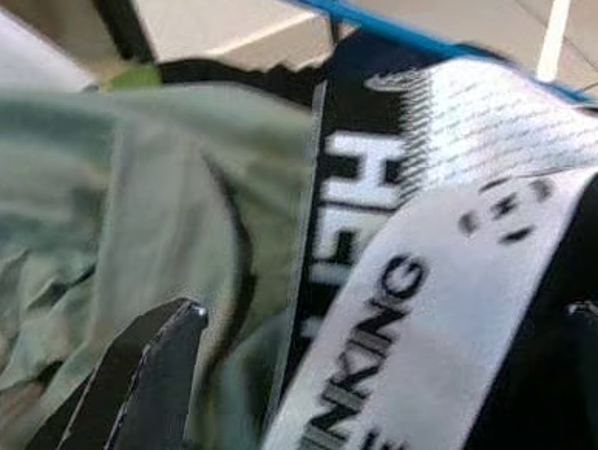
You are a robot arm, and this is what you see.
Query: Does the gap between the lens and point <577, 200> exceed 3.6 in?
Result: Yep
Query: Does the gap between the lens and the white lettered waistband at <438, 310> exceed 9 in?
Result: Nope
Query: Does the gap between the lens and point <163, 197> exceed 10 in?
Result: Nope
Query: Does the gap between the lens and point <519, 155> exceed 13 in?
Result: Nope
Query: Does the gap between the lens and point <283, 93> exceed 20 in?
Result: Nope
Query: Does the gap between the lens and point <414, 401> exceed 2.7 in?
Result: Yep
